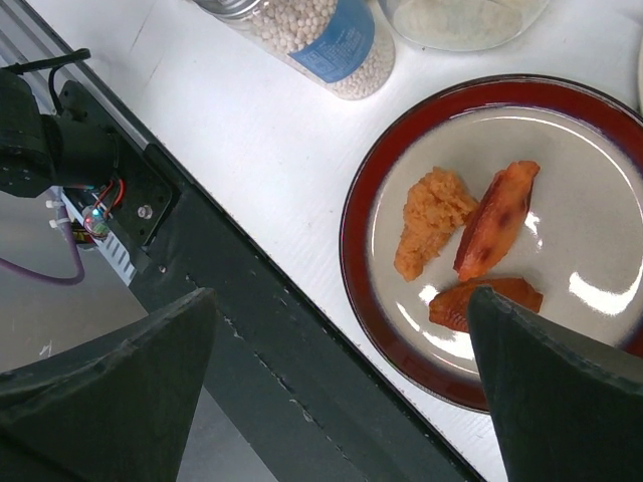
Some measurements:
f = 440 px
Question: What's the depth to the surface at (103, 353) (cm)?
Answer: 9.0 centimeters.

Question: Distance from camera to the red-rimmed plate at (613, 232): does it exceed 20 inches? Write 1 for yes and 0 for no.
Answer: 0

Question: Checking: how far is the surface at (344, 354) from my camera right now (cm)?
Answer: Somewhere near 33.0 centimeters.

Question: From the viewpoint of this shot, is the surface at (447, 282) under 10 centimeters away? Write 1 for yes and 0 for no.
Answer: 0

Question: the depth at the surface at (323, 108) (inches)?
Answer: Looks like 13.1 inches.

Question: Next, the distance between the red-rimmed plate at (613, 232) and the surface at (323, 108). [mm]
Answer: Just about 214 millimeters.

